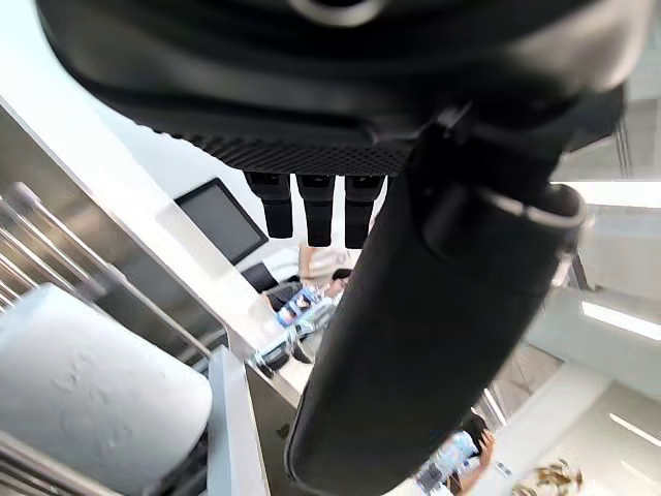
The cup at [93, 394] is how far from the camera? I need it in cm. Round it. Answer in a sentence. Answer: Along the camera's viewing axis, the cup at [93, 394] is 16 cm out.
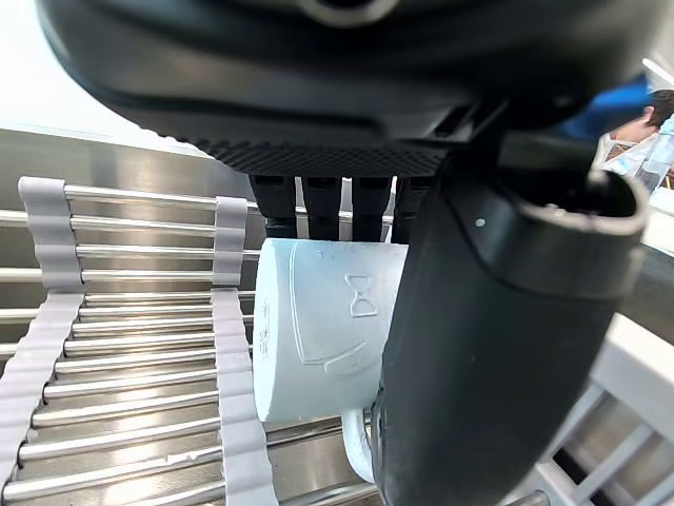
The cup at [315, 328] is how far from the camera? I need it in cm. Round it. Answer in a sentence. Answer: Along the camera's viewing axis, the cup at [315, 328] is 10 cm out.
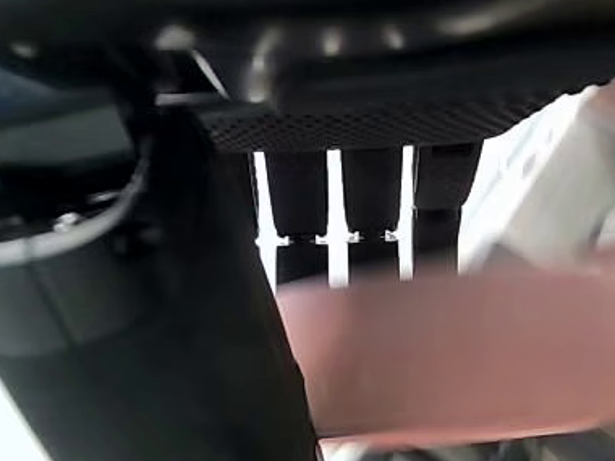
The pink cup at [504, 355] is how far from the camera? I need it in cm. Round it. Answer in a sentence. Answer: Along the camera's viewing axis, the pink cup at [504, 355] is 9 cm out.
